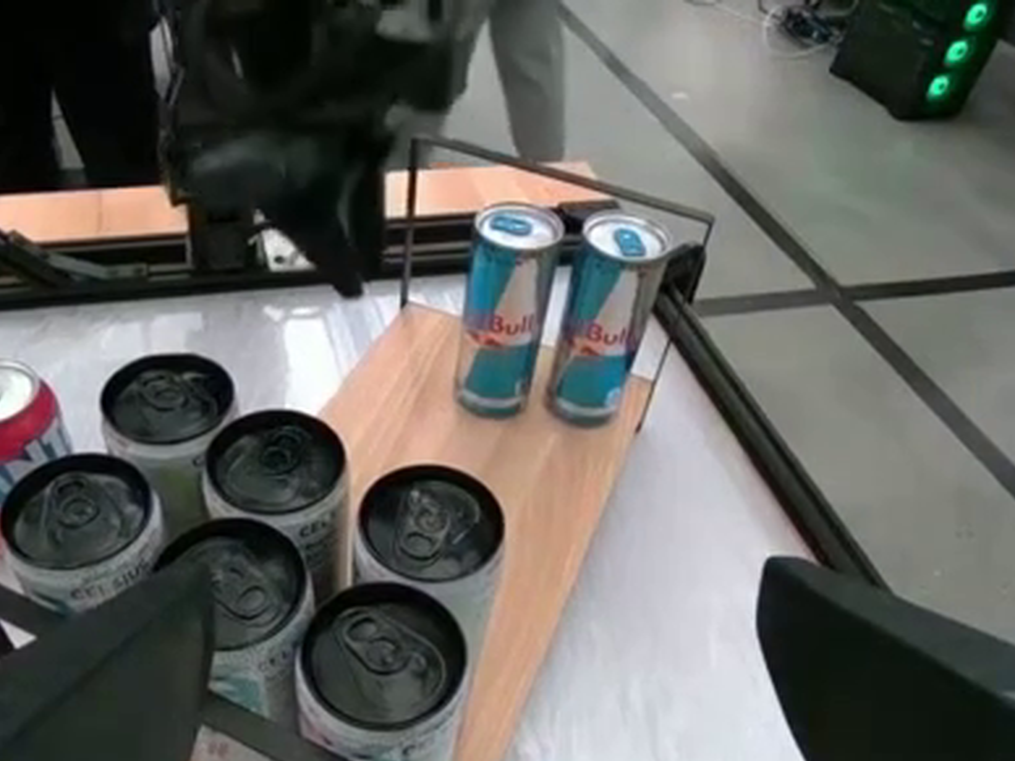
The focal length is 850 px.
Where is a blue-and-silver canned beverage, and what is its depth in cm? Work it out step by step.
Position in the image: (519, 231)
Edge pixels: (485, 415), (523, 204)
Size in pixels = √((523 − 485)² + (415 − 204)²) = 214 px
Actual size ≈ 13.9 cm
Depth = focal length × actual size ÷ size in pixels = 850 × 13.9 ÷ 214 = 55.2 cm
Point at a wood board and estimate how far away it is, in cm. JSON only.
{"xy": [548, 461], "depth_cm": 55.4}
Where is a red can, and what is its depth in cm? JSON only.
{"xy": [1, 430], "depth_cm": 43.9}
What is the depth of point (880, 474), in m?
1.834
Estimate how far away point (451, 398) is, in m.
0.590
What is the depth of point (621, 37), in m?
3.563
